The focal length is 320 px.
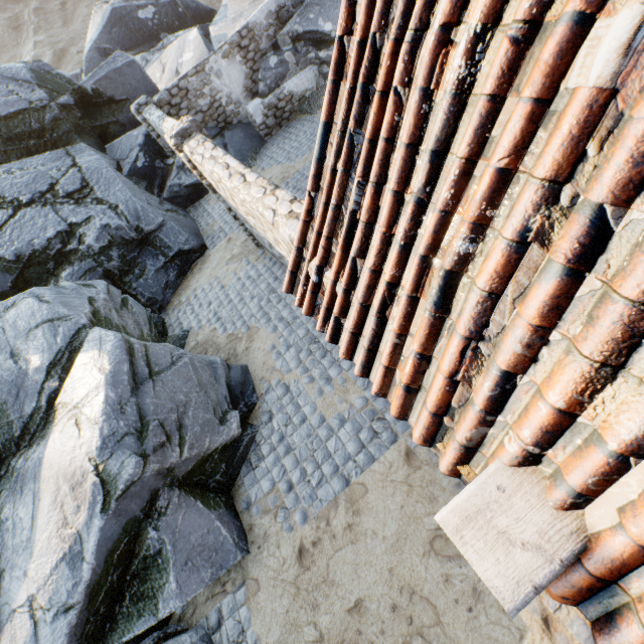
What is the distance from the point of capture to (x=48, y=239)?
8180 millimetres

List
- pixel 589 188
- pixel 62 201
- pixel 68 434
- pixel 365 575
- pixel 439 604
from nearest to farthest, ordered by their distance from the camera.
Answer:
pixel 589 188 < pixel 439 604 < pixel 365 575 < pixel 68 434 < pixel 62 201

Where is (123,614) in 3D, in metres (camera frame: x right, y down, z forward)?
(-2.44, 3.59, 3.95)

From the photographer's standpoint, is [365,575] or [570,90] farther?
[365,575]

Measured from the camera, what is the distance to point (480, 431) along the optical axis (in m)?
1.49

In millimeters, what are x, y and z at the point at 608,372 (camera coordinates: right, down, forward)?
(963, 171, 1083)

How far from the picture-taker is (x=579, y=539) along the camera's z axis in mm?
1165

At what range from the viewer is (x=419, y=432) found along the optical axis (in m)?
1.71

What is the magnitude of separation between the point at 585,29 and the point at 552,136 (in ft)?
1.00

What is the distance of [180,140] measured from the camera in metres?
6.44

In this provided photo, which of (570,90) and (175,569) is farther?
(175,569)

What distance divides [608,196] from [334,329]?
1576 mm

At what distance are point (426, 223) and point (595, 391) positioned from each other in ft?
3.22

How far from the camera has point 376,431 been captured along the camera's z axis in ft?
16.0

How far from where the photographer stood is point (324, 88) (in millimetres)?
12297

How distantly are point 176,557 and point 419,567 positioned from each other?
3.02 meters

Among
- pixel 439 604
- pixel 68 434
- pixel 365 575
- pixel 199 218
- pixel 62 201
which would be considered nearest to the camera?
pixel 439 604

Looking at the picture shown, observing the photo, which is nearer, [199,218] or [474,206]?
[474,206]

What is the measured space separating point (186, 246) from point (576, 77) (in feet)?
33.0

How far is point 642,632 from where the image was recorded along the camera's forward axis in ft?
3.36

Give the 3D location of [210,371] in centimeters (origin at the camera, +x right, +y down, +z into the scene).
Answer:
(-208, 93, 603)

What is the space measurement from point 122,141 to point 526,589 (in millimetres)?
15224

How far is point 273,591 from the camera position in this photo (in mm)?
4367
